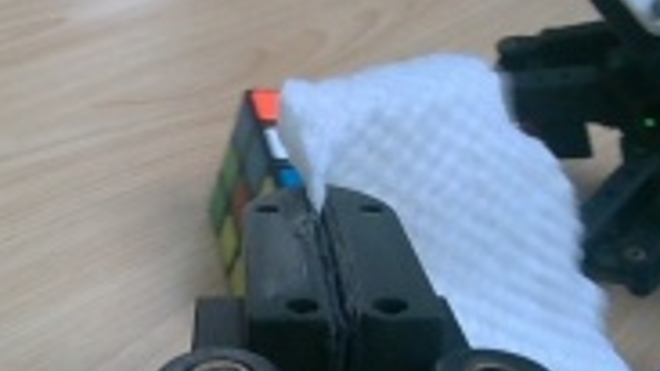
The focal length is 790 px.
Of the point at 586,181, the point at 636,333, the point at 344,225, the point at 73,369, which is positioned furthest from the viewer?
the point at 586,181

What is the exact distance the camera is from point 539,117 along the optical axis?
325 mm

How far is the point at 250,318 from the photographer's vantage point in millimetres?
79

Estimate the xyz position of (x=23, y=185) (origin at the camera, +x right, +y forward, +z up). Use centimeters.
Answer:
(-11.1, 27.3, 0.0)

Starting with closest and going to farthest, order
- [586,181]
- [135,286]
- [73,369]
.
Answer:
1. [73,369]
2. [135,286]
3. [586,181]

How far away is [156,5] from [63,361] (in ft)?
0.695

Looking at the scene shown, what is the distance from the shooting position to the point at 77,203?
275 mm

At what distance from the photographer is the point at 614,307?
330 mm

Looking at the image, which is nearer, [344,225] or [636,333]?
[344,225]

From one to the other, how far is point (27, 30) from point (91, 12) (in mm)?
35

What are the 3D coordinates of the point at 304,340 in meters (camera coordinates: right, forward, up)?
(-0.003, 0.080, -0.016)

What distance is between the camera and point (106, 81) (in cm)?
33.0

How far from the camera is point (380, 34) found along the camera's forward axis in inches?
16.96

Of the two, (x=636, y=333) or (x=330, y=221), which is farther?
(x=636, y=333)

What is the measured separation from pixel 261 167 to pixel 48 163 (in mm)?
93

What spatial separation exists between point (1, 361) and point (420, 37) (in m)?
0.296

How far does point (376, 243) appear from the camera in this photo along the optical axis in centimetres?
9.3

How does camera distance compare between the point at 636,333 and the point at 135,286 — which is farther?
the point at 636,333

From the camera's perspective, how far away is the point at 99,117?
31.2 centimetres

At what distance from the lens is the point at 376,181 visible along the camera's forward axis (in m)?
0.124

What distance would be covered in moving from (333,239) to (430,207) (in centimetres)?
3.0

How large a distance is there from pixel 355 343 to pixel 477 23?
42.0cm

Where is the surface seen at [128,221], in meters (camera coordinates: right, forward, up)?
(-0.073, 0.277, -0.013)
